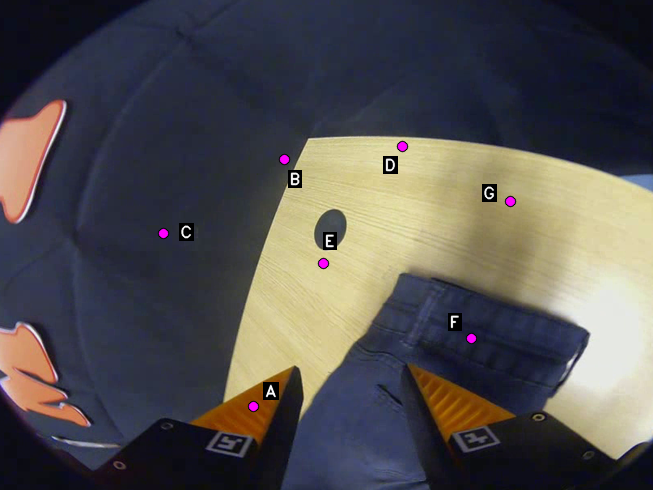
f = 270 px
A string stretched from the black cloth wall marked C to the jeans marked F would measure 36.5 centimeters.
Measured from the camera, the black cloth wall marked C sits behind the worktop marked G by 11.5 centimeters.
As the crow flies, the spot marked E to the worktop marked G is 22.4 centimeters.
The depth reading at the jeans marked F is 16.6 centimeters.
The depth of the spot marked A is 9.5 centimeters.
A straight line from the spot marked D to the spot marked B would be 19.7 centimeters long.
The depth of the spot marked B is 39.5 centimeters.
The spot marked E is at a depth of 31.7 centimeters.
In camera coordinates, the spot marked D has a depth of 27.7 centimeters.
